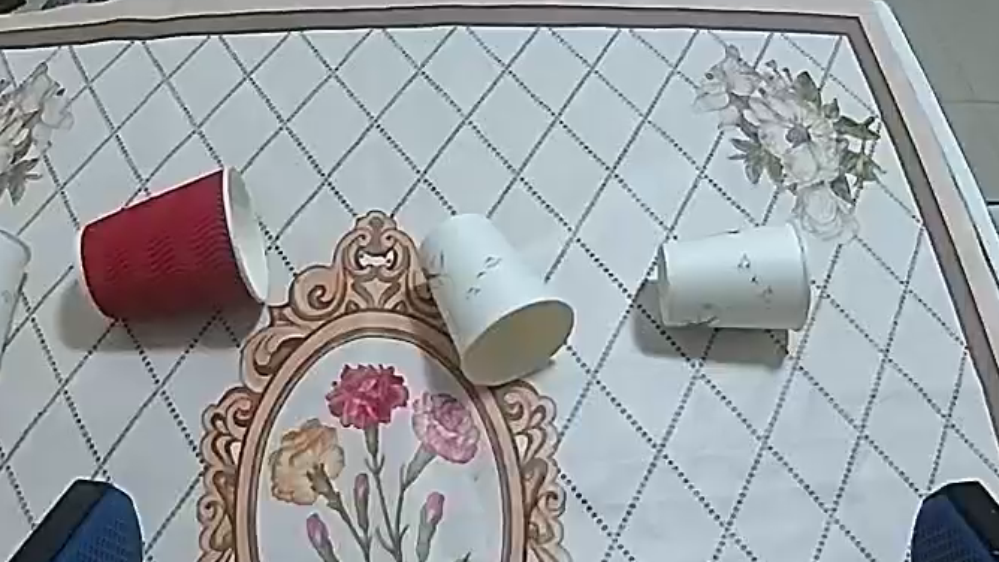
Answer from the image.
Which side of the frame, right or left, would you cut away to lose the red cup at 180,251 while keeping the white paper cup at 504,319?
Left.
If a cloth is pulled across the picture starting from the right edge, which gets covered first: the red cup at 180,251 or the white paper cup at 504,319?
The white paper cup.
